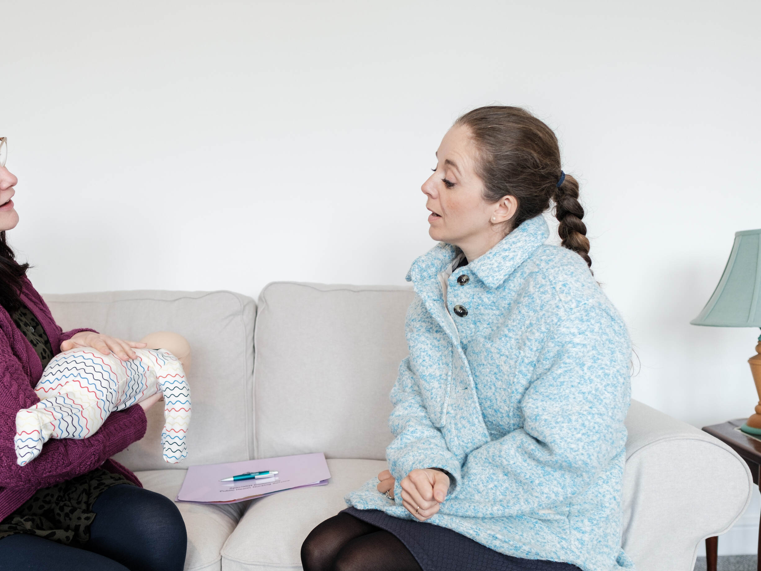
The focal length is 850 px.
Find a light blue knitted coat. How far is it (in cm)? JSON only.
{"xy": [515, 404], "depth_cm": 123.6}
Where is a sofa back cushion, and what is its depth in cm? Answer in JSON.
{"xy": [207, 369], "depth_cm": 181.4}
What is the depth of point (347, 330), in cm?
179.7
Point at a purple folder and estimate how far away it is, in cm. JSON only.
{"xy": [227, 493], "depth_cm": 156.5}
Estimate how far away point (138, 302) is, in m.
1.86
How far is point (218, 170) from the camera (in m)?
2.06
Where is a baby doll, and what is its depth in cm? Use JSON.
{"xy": [103, 394], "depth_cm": 123.0}
